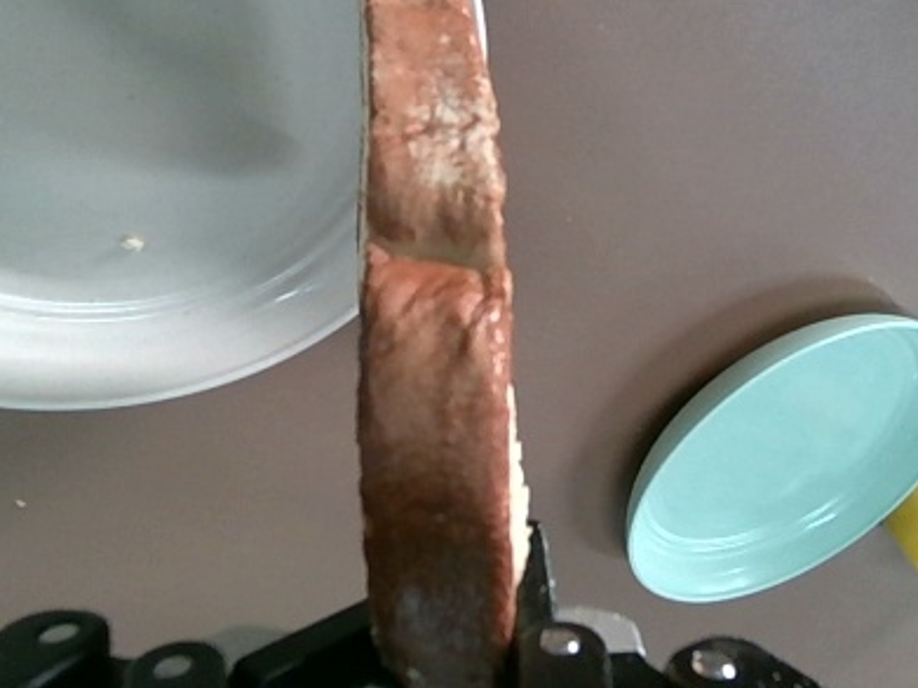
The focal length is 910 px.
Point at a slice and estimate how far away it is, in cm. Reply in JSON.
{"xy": [433, 362], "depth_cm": 9.3}
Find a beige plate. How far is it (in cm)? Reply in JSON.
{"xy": [45, 78], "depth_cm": 22.9}
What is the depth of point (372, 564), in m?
0.10
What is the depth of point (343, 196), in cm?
27.5
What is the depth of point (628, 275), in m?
0.36
